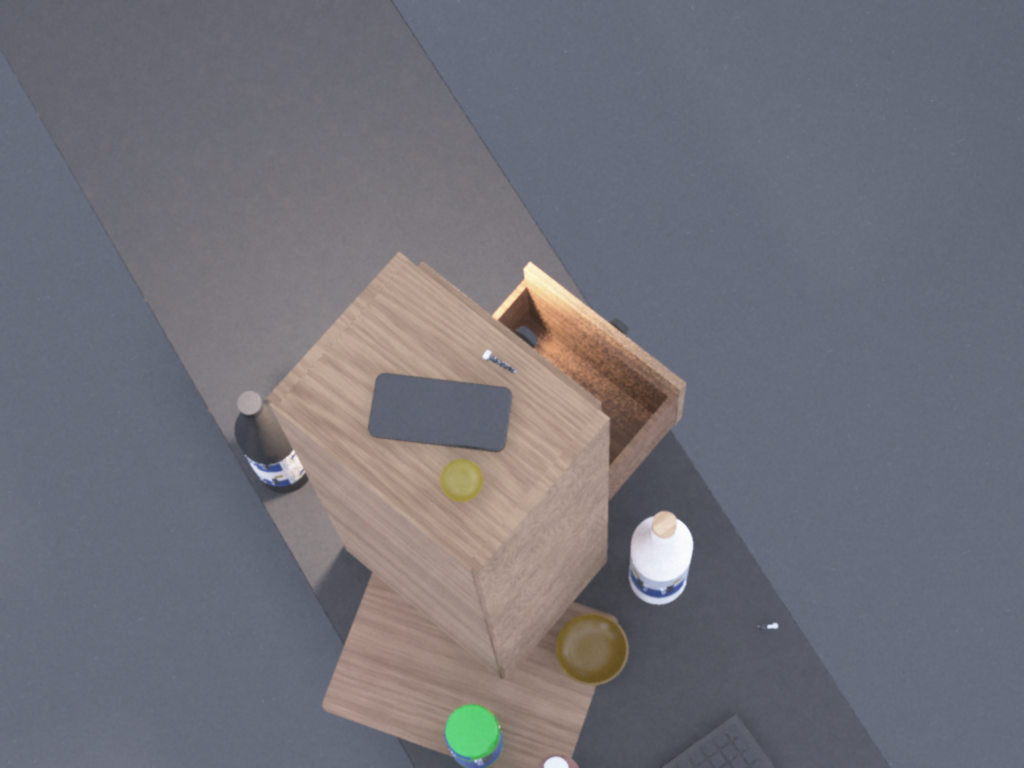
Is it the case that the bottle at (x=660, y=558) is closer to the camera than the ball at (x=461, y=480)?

No

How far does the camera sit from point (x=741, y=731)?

2.66 meters

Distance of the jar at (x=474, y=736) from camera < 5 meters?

Yes

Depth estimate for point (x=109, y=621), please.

3.67 meters

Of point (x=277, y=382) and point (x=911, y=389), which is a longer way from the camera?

Point (x=911, y=389)

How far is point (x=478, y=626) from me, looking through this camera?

2.40 meters

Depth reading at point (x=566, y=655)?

2.70 meters

